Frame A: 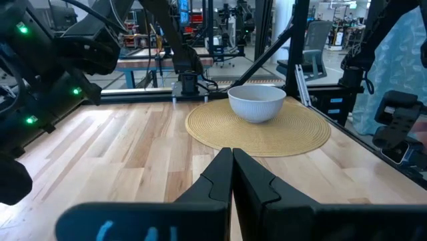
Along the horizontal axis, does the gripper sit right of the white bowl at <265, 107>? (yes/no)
No.

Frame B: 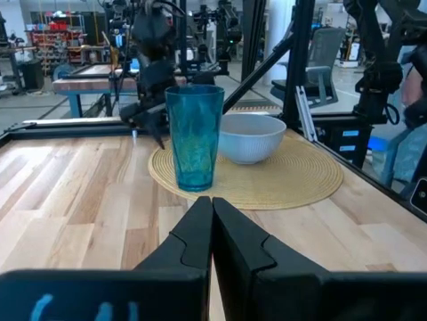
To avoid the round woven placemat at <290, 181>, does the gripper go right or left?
left

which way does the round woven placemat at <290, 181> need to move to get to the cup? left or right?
left

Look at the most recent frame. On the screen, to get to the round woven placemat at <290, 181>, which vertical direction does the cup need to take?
down

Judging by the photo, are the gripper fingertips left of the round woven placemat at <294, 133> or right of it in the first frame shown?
left

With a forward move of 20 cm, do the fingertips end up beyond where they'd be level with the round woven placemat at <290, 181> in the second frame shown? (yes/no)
No.

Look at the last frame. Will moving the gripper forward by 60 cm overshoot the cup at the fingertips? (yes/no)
Yes.

